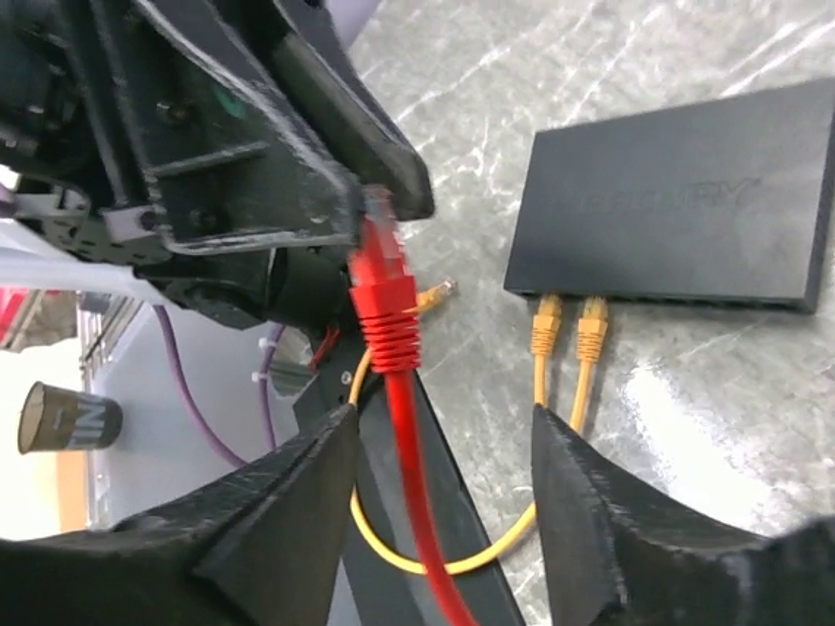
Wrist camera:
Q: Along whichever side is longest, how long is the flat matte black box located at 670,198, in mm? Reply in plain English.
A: End to end, the flat matte black box located at 670,198 spans about 159 mm.
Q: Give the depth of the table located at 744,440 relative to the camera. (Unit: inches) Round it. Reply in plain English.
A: Measured from the camera, the table located at 744,440 is 10 in away.
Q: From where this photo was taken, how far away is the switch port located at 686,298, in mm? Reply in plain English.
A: The switch port located at 686,298 lies at roughly 270 mm from the camera.
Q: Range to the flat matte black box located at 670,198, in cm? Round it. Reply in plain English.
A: Measured from the camera, the flat matte black box located at 670,198 is 28 cm away.
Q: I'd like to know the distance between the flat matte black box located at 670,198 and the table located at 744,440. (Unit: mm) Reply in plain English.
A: The table located at 744,440 lies at a distance from the flat matte black box located at 670,198 of about 120 mm.
